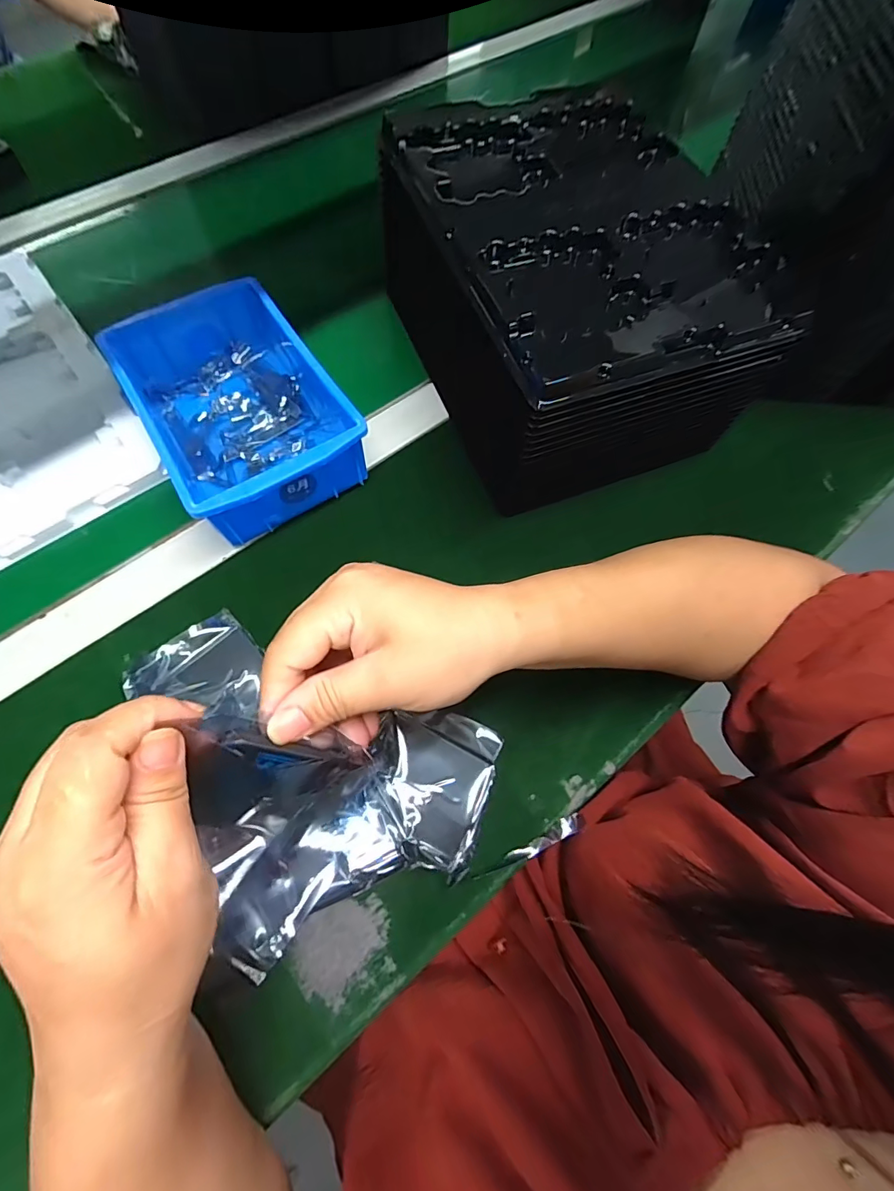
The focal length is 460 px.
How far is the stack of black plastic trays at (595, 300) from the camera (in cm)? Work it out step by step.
Endpoints: (455, 103), (642, 474)
Physical span ≈ 33.7 cm
Span in pixels = √((642 - 455)² + (474 - 103)²) = 415 px
Depth = focal length × physical span / span in pixels = 460 × 33.7 / 415 = 37.4 cm
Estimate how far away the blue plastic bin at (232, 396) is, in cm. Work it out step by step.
Endpoints: (185, 296), (302, 515)
Physical span ≈ 19.7 cm
Span in pixels = √((302 - 185)² + (515 - 296)²) = 248 px
Depth = focal length × physical span / span in pixels = 460 × 19.7 / 248 = 36.5 cm
